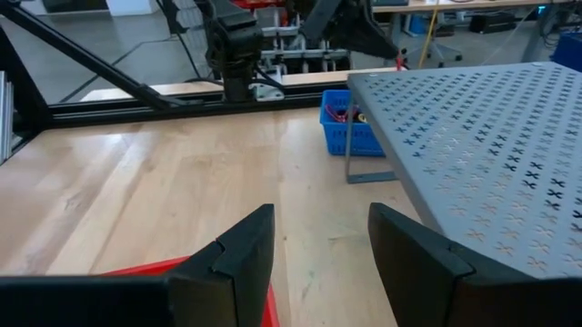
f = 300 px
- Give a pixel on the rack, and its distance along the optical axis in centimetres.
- [473, 136], 20 centimeters
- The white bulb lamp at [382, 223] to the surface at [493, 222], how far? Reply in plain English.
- I can't see the white bulb lamp here.
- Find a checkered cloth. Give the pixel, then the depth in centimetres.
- This image doesn't seem to have a checkered cloth in it.
